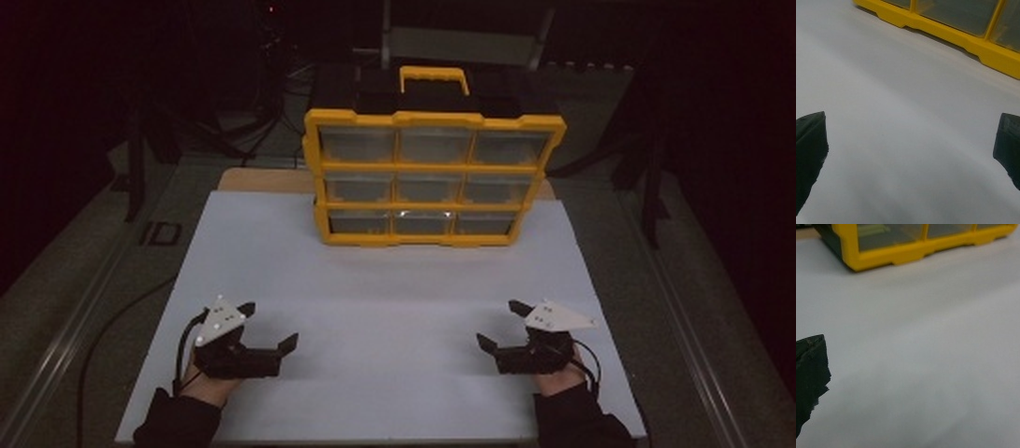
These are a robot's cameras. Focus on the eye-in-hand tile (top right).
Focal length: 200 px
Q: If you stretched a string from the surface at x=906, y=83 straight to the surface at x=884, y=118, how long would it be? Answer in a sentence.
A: I'd say 2.3 inches.
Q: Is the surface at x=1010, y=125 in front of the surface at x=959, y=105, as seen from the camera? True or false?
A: true
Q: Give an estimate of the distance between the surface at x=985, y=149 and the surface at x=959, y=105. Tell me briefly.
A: 2.2 inches or so.
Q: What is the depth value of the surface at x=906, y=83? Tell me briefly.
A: Maybe 9.4 inches.
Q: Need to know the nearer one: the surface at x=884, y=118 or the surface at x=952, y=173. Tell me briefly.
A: Going with the surface at x=952, y=173.
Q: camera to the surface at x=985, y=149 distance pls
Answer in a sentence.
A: It's roughly 7.4 inches from the lens.
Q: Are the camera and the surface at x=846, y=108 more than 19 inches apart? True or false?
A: false
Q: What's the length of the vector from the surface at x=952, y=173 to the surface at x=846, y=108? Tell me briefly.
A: Just about 4.7 inches.
